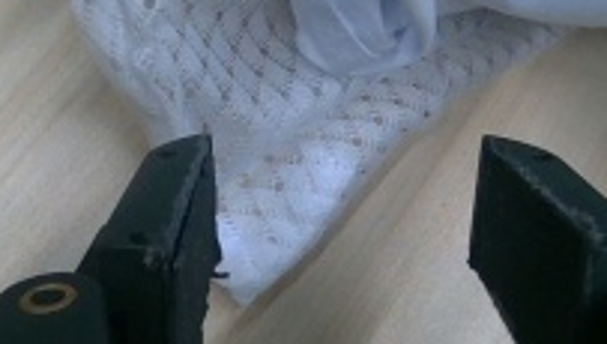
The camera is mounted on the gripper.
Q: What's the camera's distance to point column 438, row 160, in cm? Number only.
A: 14.7
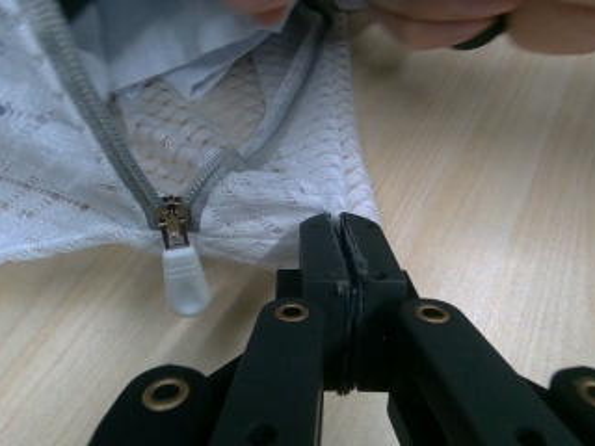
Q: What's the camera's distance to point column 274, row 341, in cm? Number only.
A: 6.2
